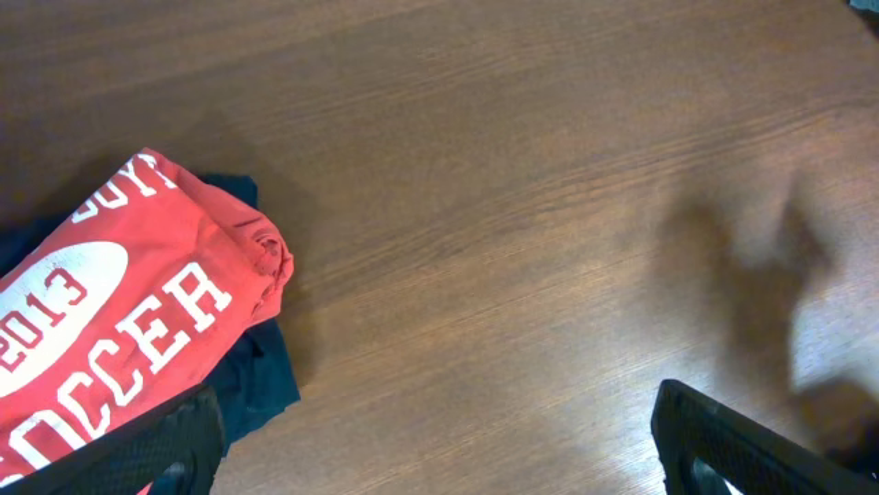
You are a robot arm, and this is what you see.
- The logo: how far in front of the fingers, along the direction the hand points?
- 20.5 cm
- Is the tool tip left of the logo?
- no
